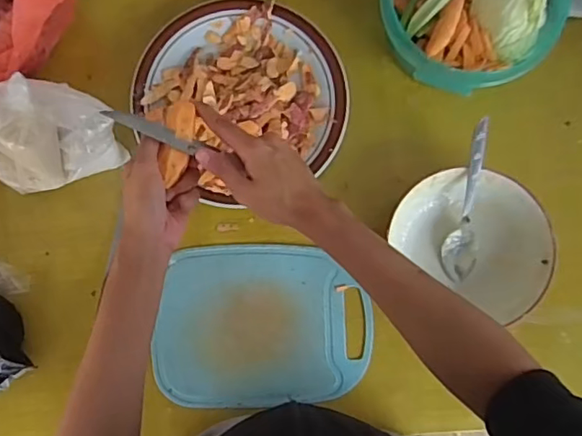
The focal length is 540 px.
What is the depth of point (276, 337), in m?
0.608
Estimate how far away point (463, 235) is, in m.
0.584
